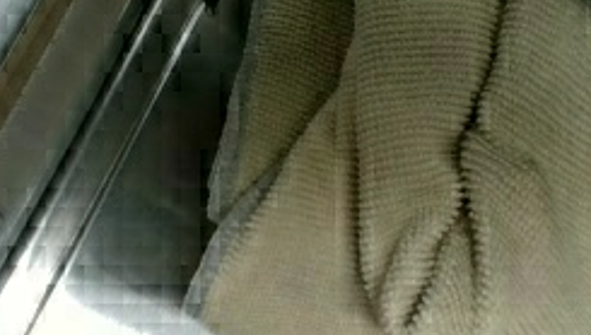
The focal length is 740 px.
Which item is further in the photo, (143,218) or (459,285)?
(143,218)

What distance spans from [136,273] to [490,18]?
108 millimetres

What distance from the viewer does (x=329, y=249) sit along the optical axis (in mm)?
169

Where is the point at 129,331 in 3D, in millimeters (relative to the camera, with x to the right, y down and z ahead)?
(-43, 43, 192)

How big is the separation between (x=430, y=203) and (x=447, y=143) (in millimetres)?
14

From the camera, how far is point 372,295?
0.160 metres

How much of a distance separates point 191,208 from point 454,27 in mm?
83

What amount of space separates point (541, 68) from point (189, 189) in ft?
0.304

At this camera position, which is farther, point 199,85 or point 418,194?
point 199,85

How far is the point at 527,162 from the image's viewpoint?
0.164m

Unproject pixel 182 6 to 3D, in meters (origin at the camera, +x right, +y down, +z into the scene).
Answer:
(-0.031, -0.044, 0.200)

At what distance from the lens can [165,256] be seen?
0.196 metres

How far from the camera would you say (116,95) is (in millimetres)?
194

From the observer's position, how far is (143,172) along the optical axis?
7.63 inches

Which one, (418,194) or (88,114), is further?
(88,114)

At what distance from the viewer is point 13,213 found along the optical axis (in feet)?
0.600

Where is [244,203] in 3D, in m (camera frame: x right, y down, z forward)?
(-0.012, 0.008, 0.171)

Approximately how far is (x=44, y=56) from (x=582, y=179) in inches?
5.54

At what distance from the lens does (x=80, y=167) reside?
7.44 inches

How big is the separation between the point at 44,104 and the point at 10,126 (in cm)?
1.2

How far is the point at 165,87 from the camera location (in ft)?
0.646
